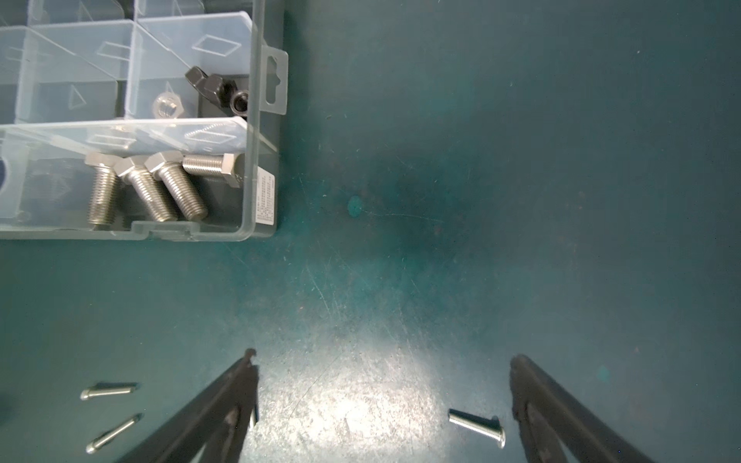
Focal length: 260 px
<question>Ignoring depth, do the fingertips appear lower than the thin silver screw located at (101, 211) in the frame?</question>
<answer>yes</answer>
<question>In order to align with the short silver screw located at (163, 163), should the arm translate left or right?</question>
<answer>left</answer>
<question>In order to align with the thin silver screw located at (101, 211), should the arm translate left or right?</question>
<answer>left</answer>
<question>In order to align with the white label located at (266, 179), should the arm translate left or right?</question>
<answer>left</answer>
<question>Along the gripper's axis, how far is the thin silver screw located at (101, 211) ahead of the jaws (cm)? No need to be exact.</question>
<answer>12 cm</answer>
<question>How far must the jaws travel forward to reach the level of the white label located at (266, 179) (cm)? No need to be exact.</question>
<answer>12 cm</answer>
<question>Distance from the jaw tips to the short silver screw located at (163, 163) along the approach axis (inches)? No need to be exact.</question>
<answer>5 in</answer>
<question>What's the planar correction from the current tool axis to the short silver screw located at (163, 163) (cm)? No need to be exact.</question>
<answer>left: 16 cm, up: 4 cm</answer>
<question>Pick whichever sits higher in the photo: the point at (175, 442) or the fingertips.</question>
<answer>the fingertips</answer>
